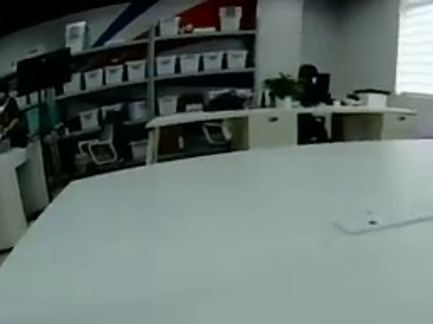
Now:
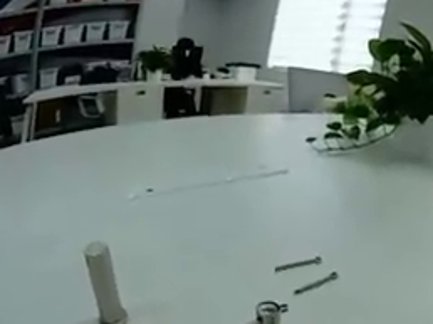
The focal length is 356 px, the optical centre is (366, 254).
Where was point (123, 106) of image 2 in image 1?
[254, 132]
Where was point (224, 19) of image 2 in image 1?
[343, 46]
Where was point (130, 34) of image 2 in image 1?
[249, 63]
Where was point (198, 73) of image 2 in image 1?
[328, 100]
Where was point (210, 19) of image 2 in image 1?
[329, 46]
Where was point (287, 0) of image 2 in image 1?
[406, 25]
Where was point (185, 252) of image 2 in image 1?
out of view
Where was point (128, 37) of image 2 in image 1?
[248, 66]
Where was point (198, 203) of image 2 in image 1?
out of view
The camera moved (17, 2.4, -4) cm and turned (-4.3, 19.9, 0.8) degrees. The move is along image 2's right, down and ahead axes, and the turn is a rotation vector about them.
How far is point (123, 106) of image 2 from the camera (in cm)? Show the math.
Same point in image 1: (254, 132)
Lens distortion: too large to triangulate
Depth ≈ 205.3 cm
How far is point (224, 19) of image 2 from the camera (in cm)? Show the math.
Same point in image 1: (343, 46)
Lens distortion: too large to triangulate
Depth ≈ 408.6 cm
